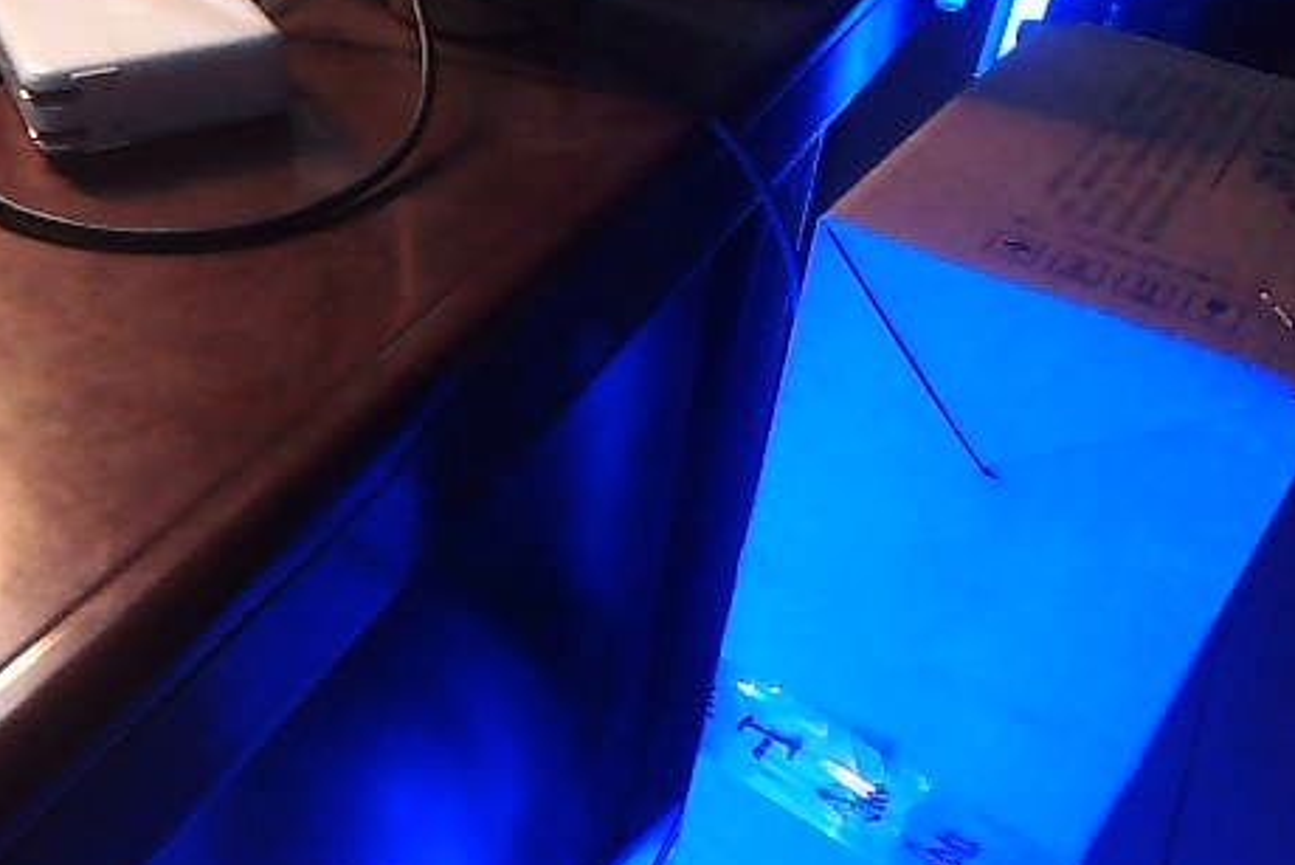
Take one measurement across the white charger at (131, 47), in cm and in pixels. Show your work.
Real size ≈ 8.0 cm
Edges: (5, 73), (267, 20)
Size in the image = sqrt((267 - 5)^2 + (73 - 20)^2) = 267 px
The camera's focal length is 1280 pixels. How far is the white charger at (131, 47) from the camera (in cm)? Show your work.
Distance = focal length * real size / size in the image = 1280 * 8.0 / 267 = 38.4 cm
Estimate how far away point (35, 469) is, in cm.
28.0
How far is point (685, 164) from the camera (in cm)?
40.7
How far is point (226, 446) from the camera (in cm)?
28.7
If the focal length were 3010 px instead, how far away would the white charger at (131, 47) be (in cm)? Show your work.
Distance = focal length * real size / size in the image = 3010 * 8.0 / 267 = 90.2 cm
